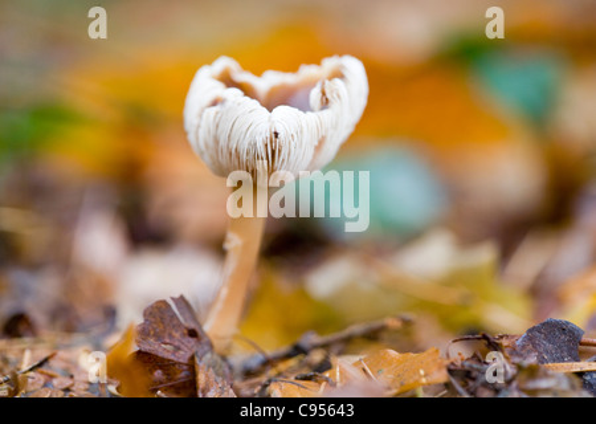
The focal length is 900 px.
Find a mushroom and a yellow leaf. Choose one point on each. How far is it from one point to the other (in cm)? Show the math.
Mushroom: pixel (272, 141), depth: about 20.1 cm
Yellow leaf: pixel (405, 369), depth: about 17.9 cm
Offset in the image plane: about 5.4 cm
Depth offset = 20.1 - 17.9 = 2.2 cm
Total distance = sqrt(offset in the image plane^2 + depth offset^2) = sqrt(5.4^2 + 2.2^2) = 5.8 cm
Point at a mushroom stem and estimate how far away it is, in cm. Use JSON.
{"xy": [235, 278], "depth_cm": 22.6}
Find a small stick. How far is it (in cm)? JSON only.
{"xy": [323, 342], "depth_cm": 22.2}
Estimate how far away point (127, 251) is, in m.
0.334
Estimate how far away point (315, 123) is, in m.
0.201
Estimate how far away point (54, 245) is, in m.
0.329
